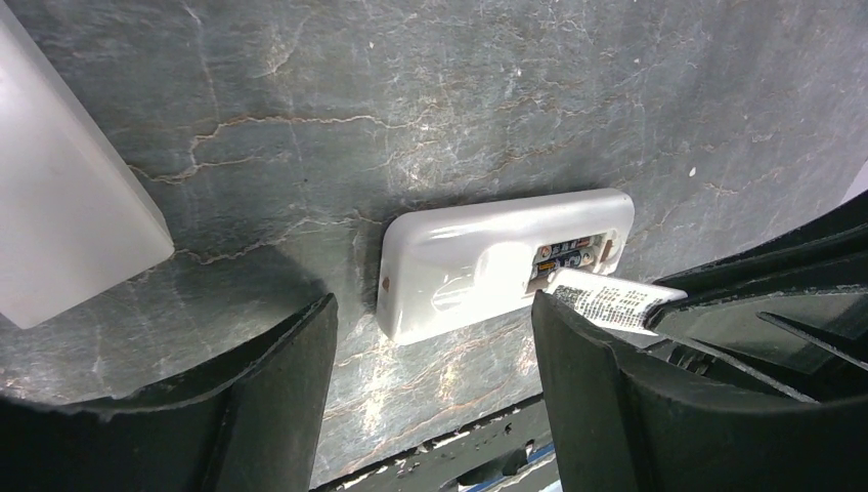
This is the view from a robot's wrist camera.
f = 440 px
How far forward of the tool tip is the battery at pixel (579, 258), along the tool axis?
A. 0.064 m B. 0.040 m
B. 0.040 m
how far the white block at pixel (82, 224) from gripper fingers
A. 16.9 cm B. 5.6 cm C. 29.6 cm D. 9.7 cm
D. 9.7 cm
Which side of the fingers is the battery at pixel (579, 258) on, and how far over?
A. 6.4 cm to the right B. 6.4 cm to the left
A. 6.4 cm to the right
